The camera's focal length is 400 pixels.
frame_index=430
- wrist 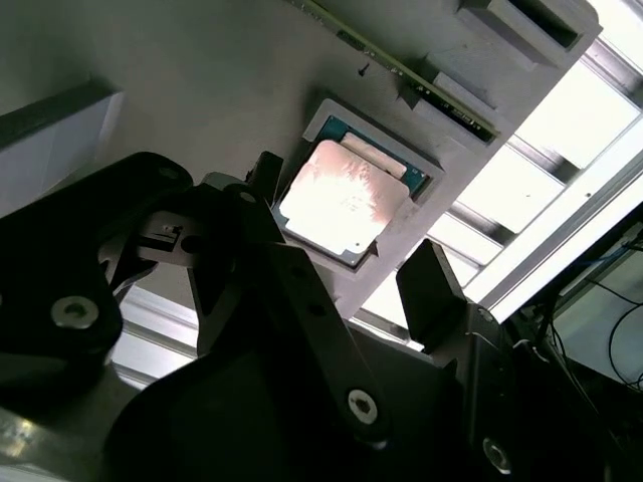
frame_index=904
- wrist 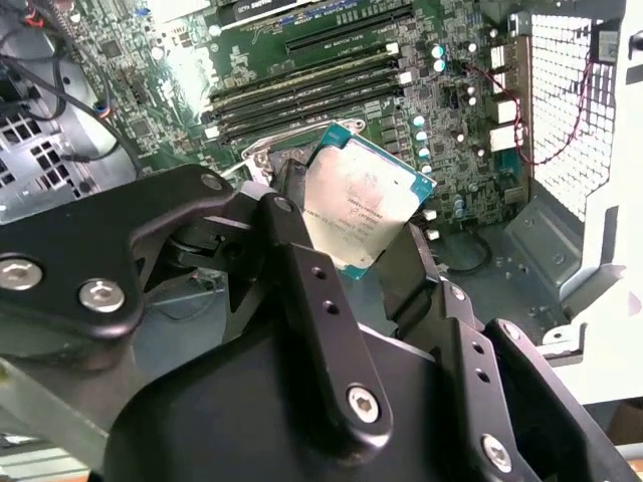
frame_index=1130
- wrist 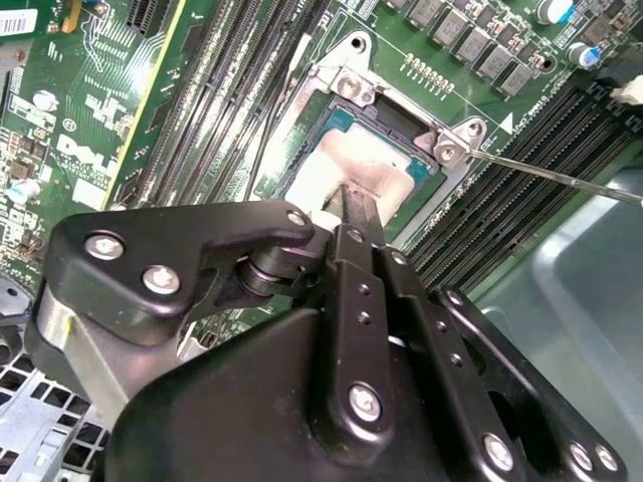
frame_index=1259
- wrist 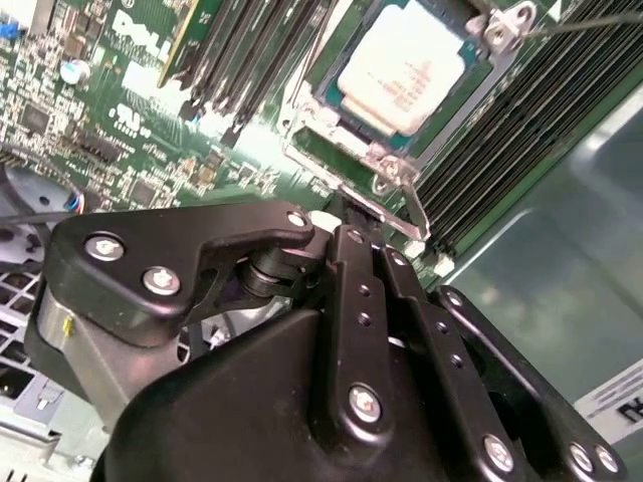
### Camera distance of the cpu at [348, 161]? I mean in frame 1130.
6.2 inches

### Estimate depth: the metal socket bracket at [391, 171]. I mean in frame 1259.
7.6 inches

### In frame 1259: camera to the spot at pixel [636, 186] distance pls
6.1 inches

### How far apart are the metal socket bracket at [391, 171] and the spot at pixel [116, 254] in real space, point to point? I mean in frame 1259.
5.8 inches

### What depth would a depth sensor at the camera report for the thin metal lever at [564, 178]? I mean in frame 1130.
4.5 inches

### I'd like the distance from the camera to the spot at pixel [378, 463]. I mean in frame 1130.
2.5 inches

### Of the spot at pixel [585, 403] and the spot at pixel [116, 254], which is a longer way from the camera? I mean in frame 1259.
the spot at pixel [585, 403]

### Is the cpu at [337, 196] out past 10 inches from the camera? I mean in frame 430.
no

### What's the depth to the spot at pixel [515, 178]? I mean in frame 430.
7.1 inches

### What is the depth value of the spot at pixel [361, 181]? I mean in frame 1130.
6.4 inches

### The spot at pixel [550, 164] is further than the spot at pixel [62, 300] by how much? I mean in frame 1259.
4.9 inches

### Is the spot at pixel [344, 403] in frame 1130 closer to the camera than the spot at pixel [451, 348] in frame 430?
yes

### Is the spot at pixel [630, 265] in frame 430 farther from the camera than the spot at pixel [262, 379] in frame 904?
yes

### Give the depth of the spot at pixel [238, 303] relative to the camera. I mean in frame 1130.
4.4 inches

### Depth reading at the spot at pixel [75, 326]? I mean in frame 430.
2.4 inches

